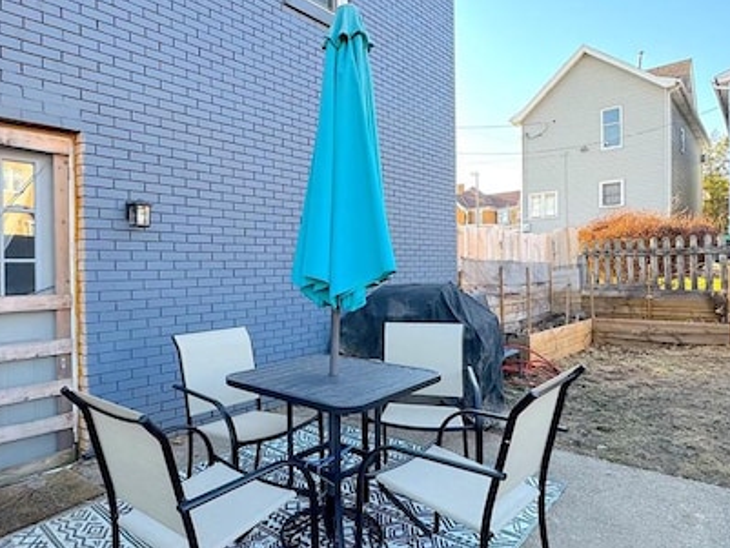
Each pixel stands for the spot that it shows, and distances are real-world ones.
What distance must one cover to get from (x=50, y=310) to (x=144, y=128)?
153 centimetres

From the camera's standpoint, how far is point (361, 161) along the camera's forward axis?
247 centimetres

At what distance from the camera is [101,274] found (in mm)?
3456

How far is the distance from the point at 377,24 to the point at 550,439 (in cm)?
551

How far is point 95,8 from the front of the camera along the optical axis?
341 cm

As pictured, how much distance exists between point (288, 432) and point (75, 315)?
5.71ft

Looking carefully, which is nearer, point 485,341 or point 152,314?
point 152,314

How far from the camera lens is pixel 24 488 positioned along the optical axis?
9.64 ft

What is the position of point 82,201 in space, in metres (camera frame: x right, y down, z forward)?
(-1.98, -0.51, 3.34)

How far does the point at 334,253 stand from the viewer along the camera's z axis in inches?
97.1

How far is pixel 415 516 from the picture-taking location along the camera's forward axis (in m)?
2.80

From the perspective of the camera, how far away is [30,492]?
2900 mm

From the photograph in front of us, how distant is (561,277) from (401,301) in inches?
228

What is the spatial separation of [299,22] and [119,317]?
3.52 meters

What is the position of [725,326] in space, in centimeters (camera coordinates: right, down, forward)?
(551, 82, 860)

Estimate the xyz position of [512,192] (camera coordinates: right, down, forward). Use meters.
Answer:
(11.43, -6.55, 42.09)

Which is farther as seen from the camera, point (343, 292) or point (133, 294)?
point (133, 294)

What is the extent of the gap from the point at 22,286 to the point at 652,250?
31.4ft

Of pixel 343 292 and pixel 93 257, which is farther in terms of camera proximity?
pixel 93 257

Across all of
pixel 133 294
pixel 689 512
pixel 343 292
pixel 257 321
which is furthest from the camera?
pixel 257 321

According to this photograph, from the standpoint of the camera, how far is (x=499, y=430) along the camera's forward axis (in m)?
4.30

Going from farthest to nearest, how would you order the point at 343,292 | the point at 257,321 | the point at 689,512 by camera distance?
the point at 257,321 → the point at 689,512 → the point at 343,292

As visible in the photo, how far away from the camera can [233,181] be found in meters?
4.49
